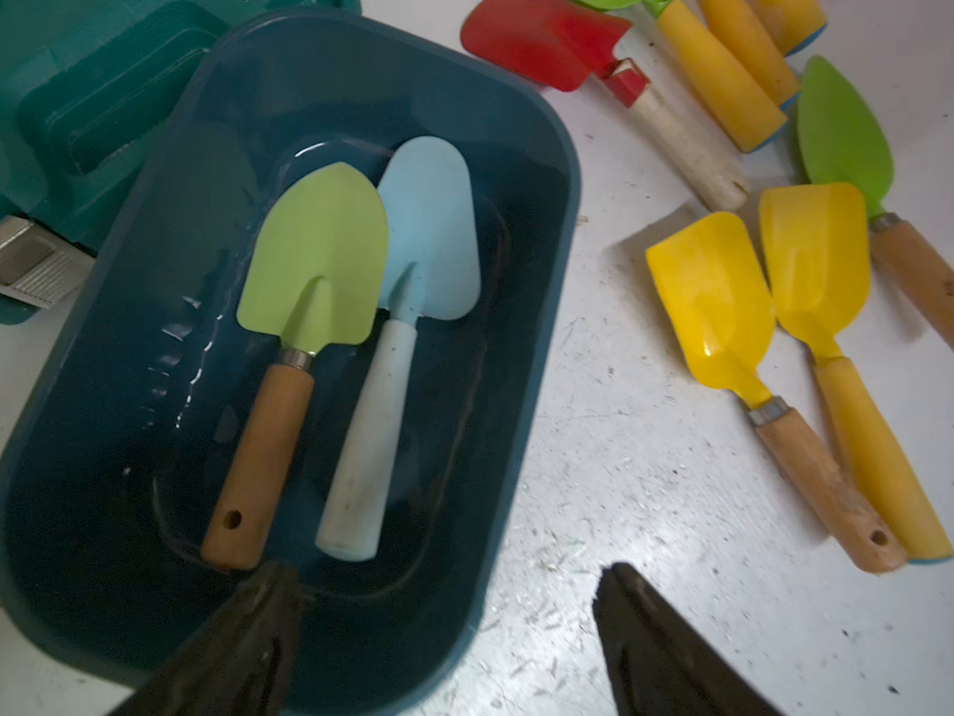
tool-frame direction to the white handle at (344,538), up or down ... Down.
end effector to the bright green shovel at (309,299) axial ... 5.2 inches.
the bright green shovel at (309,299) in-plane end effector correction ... Left 2.8 inches, then up 0.8 inches.
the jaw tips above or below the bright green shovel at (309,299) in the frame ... Below.
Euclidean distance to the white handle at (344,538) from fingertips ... 3.1 inches.
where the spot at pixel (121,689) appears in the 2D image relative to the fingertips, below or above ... Below.
